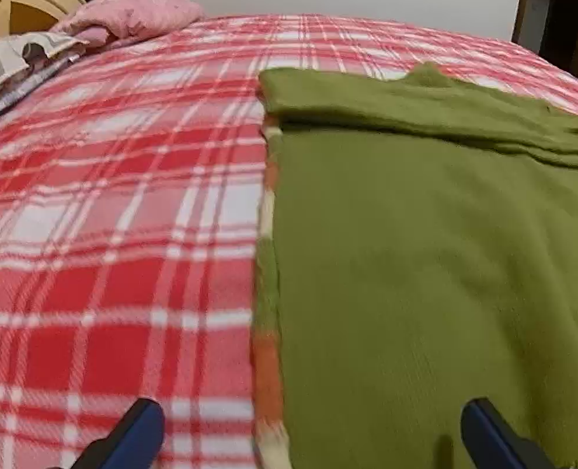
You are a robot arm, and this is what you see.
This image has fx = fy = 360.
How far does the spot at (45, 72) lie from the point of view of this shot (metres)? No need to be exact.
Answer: 0.63
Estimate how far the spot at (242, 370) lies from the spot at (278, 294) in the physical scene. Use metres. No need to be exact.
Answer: 0.04
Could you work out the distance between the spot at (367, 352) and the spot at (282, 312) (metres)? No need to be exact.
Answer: 0.04
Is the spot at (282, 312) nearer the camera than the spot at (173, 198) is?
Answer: Yes.
